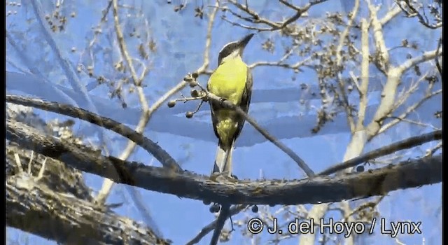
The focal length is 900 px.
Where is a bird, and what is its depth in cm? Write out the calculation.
Location: (230, 91)
Opposite edges: (222, 172), (236, 40)
Apparent size = sqrt((236 - 222)**2 + (172 - 40)**2) = 133 px
Physical size ~ 19.0 cm
Depth = focal length * physical size / apparent size = 900 * 19.0 / 133 = 128.6 cm
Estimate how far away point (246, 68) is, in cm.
129.6
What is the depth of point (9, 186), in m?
1.277
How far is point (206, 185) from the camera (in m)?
1.283
